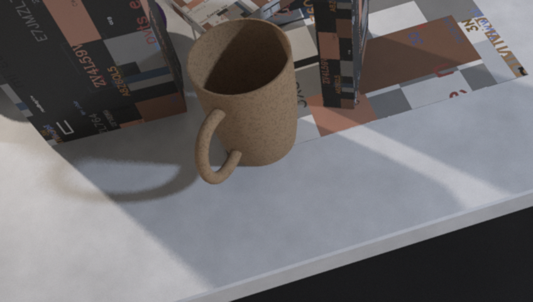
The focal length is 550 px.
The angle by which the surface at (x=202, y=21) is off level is 1 deg.
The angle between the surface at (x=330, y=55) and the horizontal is 90 deg.
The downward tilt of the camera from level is 55 deg.
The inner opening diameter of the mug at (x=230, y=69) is 7.5 cm.
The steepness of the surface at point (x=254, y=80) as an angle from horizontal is 84 deg.
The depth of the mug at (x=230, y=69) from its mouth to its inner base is 9.4 cm.
